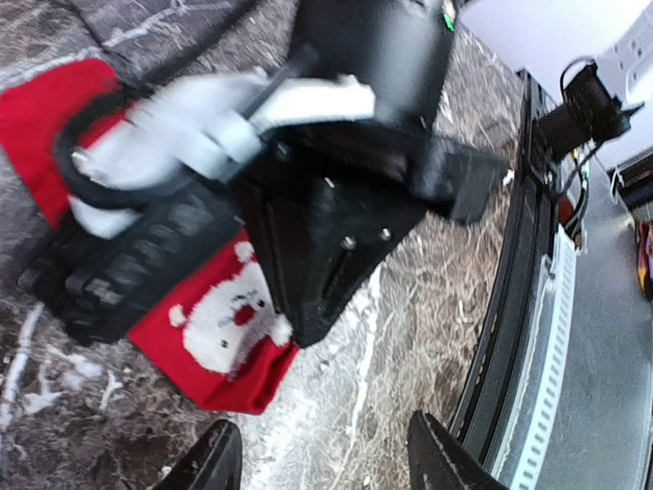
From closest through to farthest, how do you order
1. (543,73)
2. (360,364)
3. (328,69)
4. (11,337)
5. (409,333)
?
(328,69), (11,337), (360,364), (409,333), (543,73)

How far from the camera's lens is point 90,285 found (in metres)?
0.059

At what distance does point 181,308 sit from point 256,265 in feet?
0.137

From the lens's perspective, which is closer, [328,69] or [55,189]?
[328,69]

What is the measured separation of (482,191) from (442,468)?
0.080 meters

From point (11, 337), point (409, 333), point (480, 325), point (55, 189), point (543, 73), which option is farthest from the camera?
point (543, 73)

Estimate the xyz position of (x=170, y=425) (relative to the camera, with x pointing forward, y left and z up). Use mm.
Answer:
(135, 70, -81)

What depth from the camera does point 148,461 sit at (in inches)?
4.90

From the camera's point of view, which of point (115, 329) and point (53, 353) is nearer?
point (115, 329)

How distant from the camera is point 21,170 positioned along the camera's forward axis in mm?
134

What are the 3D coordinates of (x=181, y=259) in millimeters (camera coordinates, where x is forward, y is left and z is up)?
(73, 31, -3)

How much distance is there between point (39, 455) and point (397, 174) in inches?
7.07

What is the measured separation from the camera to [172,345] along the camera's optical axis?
143mm

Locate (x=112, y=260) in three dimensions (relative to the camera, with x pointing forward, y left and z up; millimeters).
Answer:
(61, 42, -3)

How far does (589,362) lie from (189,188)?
0.415m

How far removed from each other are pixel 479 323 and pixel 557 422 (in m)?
0.139

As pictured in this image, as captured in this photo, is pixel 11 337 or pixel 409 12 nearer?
pixel 409 12

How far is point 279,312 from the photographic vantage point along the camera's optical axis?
0.144 m

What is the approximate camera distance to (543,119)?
0.386 m

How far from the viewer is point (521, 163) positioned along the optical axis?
36.0 centimetres

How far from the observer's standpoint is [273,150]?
10.1cm

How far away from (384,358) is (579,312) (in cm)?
27.2

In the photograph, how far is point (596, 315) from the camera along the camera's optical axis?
0.338m
